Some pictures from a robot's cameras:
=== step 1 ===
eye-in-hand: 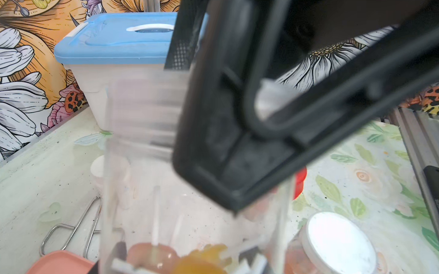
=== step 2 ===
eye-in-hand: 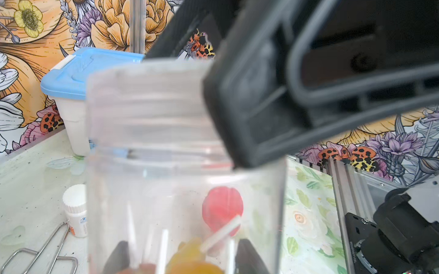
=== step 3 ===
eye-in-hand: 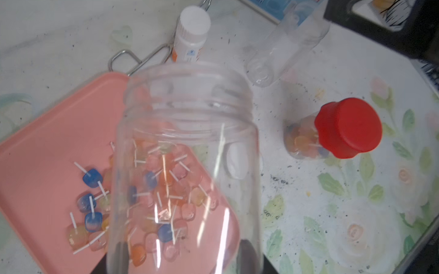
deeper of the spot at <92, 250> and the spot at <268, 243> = the spot at <268, 243>
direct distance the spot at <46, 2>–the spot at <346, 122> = 463 millimeters
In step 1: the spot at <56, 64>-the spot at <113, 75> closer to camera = the spot at <113, 75>
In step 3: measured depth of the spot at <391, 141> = 446 millimeters
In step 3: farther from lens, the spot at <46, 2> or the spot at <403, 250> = the spot at <403, 250>
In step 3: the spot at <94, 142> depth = 261 millimeters
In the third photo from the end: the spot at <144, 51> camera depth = 324 millimeters
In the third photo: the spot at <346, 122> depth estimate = 278 millimeters
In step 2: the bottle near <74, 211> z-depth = 284 millimeters
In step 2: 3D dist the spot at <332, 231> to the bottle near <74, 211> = 514 millimeters
